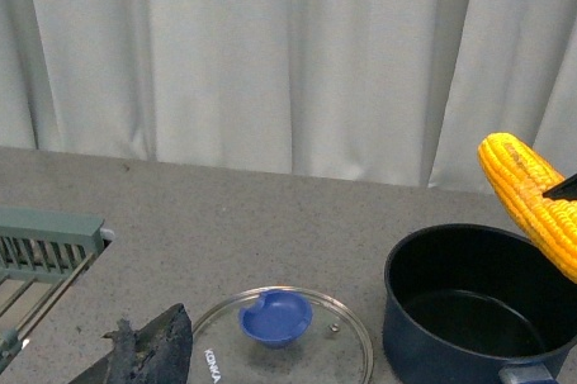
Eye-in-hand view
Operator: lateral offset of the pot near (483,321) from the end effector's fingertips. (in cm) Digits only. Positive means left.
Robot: -12
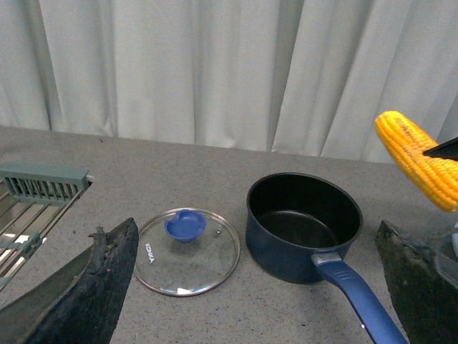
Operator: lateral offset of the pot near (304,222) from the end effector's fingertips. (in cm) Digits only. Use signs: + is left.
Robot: -13
